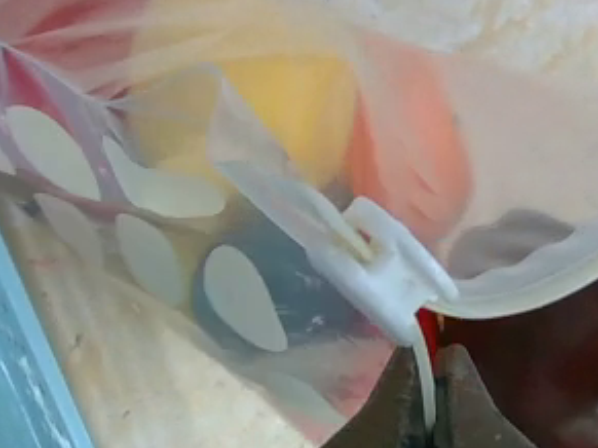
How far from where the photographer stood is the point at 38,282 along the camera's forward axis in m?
0.338

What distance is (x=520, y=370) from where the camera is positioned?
0.219 metres

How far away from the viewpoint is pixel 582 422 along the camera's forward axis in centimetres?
21.1

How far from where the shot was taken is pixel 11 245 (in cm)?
33.4

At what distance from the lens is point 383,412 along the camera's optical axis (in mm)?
107

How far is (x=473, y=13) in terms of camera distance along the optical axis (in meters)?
0.420

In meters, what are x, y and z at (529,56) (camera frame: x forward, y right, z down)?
(0.436, 0.128, -0.093)

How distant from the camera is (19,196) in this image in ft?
1.071

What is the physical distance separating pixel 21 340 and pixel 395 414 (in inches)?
7.30

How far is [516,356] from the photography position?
0.220m

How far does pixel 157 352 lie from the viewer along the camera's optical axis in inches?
14.08

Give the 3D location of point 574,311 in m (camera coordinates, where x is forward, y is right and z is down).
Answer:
(0.217, 0.077, 0.025)

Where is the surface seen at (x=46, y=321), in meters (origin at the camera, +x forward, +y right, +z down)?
(0.340, -0.100, 0.040)
